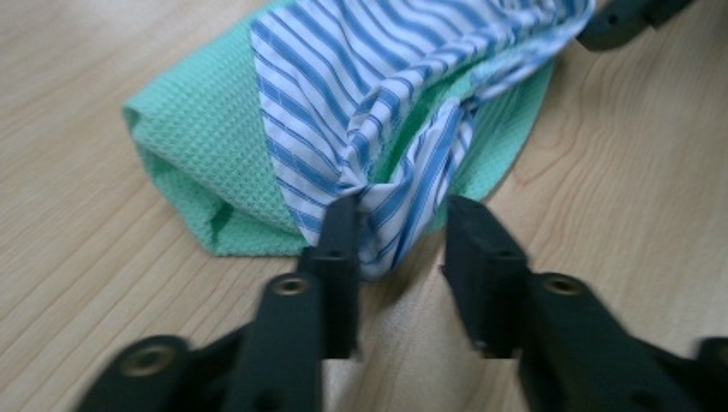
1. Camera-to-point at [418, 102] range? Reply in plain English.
Approximately 12.0 centimetres.
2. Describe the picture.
A black gripper is positioned at a green textured cloth with a blue and white striped part, lying on a light wood-grain surface, with another dark object at the upper right.
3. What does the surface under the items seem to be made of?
It seems to be made of wood or a wood-look laminate.
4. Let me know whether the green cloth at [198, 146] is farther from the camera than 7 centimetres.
Yes.
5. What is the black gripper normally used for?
It is used for grasping and holding objects.
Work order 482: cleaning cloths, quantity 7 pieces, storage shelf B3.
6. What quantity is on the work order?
The work order lists a quantity of 7 pieces.
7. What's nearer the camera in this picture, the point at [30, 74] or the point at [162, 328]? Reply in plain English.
Pretty sure it's the point at [162, 328].
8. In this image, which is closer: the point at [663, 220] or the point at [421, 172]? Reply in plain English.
The point at [421, 172], I think.
